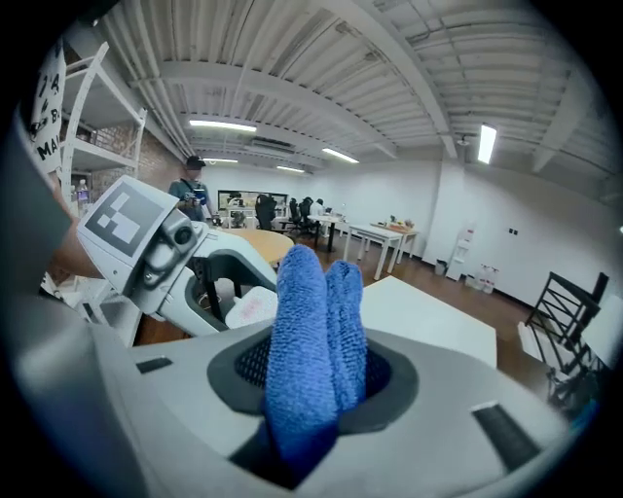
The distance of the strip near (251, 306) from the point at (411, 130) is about 393.7 centimetres.
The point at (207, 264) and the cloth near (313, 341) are 13.4 centimetres apart.
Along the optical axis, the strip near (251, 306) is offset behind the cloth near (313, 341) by 7.6 centimetres.
